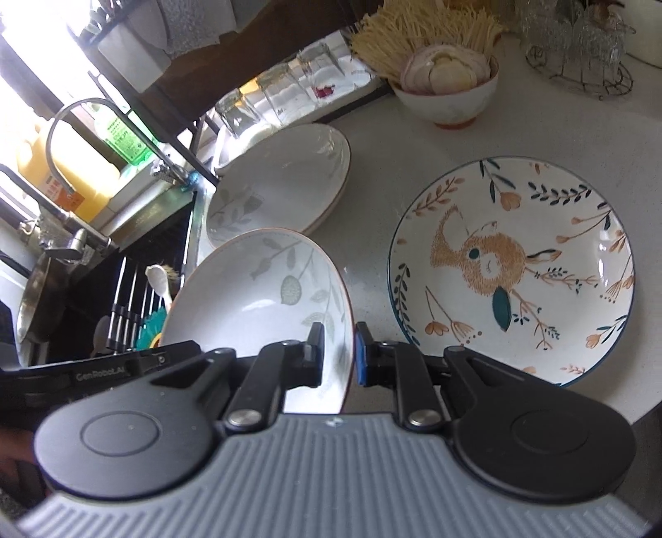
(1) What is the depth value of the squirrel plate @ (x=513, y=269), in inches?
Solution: 7.6
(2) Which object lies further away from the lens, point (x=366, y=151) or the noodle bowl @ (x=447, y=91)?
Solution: point (x=366, y=151)
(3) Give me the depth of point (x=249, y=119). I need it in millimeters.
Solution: 427
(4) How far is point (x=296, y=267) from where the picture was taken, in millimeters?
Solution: 183
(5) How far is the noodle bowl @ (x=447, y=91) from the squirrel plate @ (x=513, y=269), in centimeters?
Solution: 16.1
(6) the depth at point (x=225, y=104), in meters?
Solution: 0.392
